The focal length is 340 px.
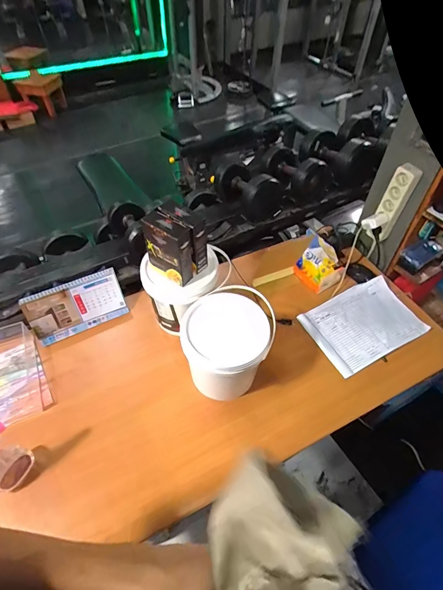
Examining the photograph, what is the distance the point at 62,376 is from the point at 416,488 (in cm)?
105.9

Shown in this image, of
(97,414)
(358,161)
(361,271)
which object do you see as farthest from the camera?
(358,161)

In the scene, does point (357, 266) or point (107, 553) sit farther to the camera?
point (357, 266)

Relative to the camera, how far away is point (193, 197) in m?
1.690

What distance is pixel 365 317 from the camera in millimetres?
1028

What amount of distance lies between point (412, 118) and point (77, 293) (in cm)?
104.3

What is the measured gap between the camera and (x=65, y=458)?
765 mm

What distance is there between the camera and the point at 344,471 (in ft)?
5.011

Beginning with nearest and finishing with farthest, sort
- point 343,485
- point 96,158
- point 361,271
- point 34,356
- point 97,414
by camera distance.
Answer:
point 97,414, point 34,356, point 361,271, point 343,485, point 96,158

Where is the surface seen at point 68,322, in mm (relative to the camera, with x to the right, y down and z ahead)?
(-437, 78, 964)

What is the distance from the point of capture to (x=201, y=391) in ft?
2.683

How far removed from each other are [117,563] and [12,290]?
91.9 cm

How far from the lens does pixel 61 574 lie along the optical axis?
30.3 cm

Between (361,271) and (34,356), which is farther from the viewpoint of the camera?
(361,271)

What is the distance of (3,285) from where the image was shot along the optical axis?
1.051 m

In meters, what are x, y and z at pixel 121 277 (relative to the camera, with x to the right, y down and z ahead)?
(-0.319, -0.057, 1.084)

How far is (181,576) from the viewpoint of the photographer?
30.7 centimetres

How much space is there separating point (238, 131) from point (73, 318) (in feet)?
4.965

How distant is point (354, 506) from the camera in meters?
1.468

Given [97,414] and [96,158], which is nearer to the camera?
[97,414]

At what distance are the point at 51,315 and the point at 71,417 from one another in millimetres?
291

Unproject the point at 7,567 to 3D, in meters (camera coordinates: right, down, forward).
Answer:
(-0.194, 0.248, 0.306)

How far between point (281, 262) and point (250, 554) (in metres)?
0.848
